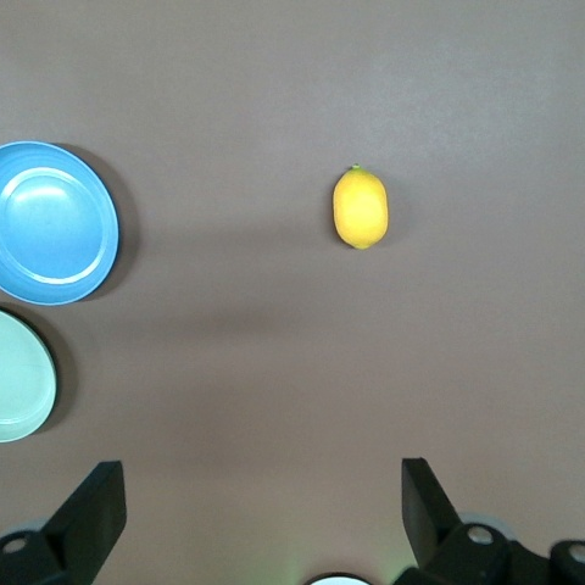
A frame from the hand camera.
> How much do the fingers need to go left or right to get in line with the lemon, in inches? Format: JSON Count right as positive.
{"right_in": 3.2}
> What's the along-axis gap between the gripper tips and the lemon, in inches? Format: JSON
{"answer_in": 13.6}
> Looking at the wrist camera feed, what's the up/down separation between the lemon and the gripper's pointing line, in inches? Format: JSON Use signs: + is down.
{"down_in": -4.9}
